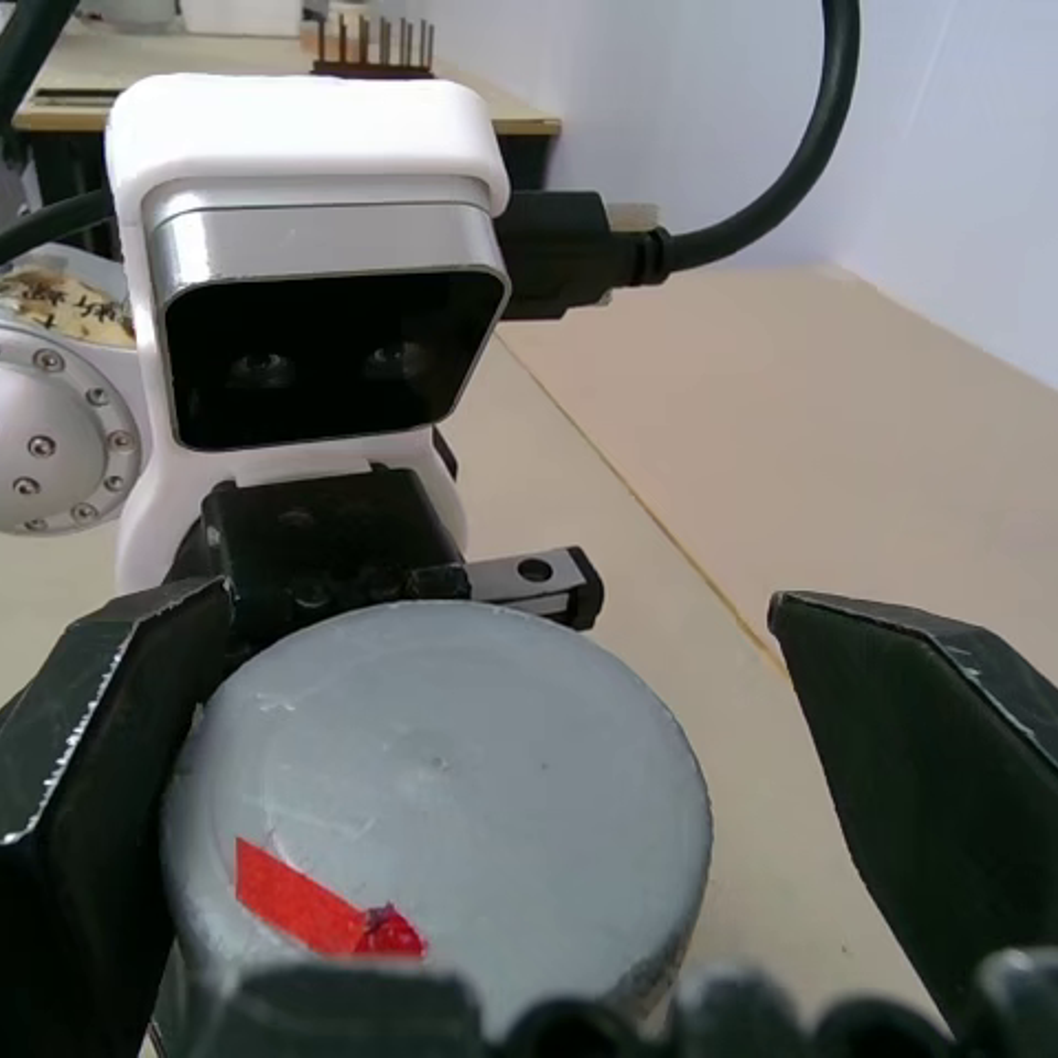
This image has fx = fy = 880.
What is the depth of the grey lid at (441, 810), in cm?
7.9
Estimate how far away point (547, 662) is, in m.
0.091
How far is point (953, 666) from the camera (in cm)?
7.0
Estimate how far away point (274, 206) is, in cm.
9.6
